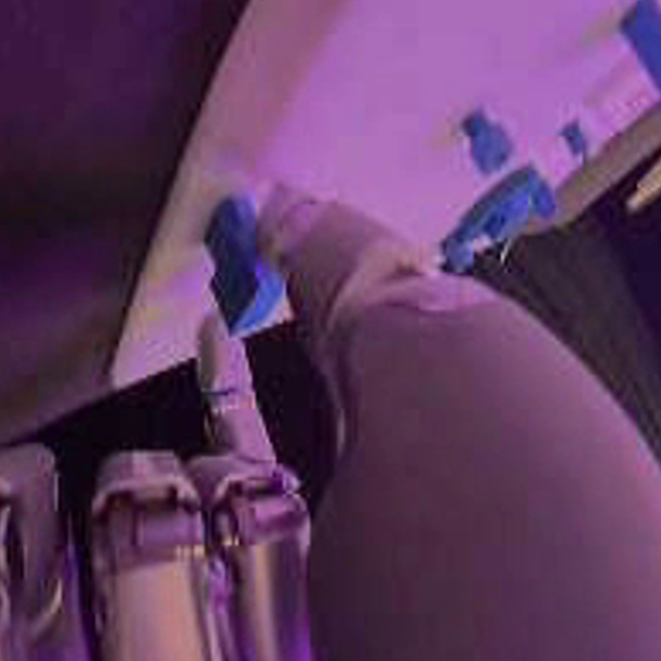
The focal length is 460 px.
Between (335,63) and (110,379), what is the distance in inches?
5.37

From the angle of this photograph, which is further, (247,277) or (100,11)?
(247,277)

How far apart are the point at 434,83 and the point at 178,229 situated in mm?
74

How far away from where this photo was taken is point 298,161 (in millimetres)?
108

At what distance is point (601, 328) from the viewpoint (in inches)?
64.05

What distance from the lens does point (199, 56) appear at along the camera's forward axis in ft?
0.285

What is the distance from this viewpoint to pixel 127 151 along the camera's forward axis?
96mm

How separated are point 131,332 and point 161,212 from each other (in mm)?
49

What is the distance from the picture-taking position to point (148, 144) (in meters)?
0.098

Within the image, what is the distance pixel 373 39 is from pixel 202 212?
6.1 centimetres

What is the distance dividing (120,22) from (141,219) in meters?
0.052

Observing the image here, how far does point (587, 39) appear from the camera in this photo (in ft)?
0.430

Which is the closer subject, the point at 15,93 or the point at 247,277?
the point at 15,93

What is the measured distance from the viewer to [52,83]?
7.1cm

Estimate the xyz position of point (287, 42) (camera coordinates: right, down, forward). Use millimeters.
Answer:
(-8, -44, 82)

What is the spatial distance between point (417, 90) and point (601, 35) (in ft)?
0.270

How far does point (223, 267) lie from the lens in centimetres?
12.3

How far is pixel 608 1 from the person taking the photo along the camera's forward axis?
114 millimetres

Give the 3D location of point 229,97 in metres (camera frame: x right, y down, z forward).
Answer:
(-0.021, -0.040, 0.094)

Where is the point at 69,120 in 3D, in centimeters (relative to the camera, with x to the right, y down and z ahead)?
(-5.1, -3.4, 8.0)
